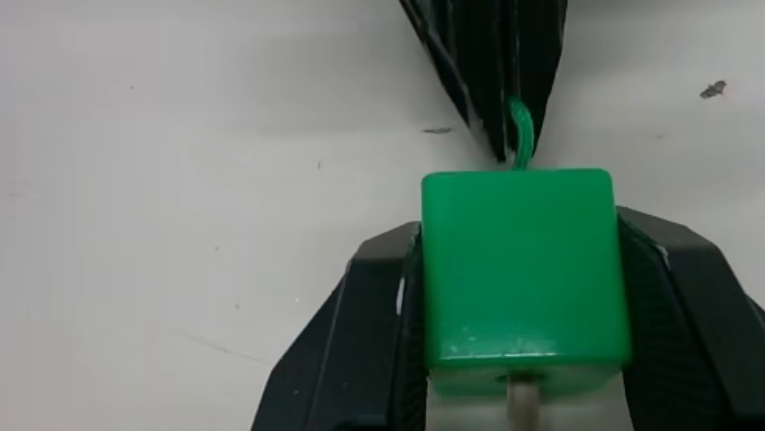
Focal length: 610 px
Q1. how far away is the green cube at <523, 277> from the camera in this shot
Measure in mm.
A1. about 83 mm

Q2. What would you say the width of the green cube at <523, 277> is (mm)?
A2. about 27 mm

